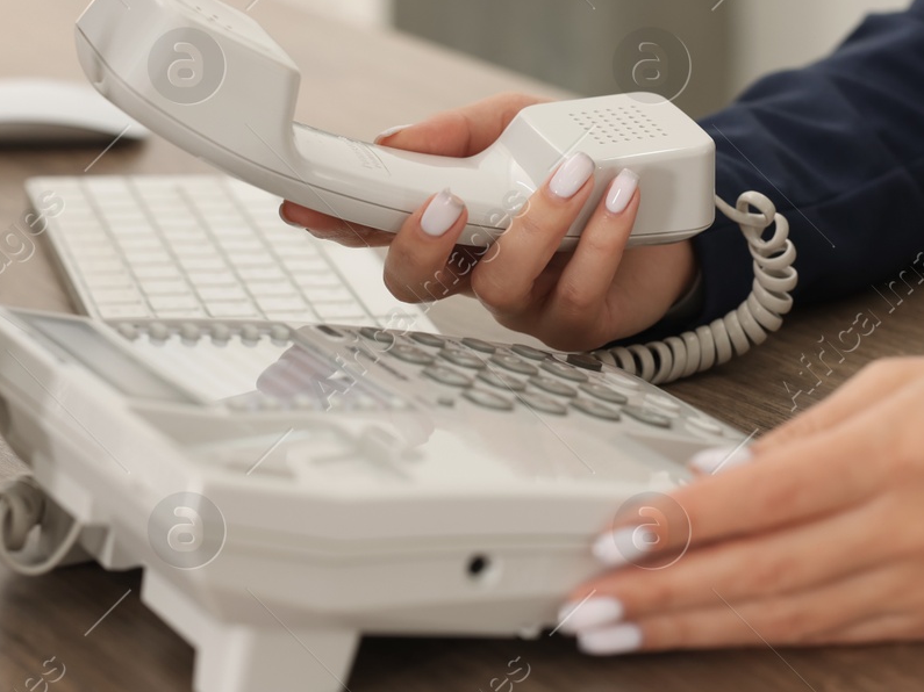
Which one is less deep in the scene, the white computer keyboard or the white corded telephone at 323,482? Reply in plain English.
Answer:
Between the white computer keyboard and the white corded telephone at 323,482, the one more in the foreground is the white corded telephone.
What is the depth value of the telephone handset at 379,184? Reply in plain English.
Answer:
In this image, the depth of the telephone handset at 379,184 is roughly 74.9 centimetres.
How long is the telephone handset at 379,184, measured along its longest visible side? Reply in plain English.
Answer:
Judging from the image, the telephone handset at 379,184 is about 21.5 centimetres long.
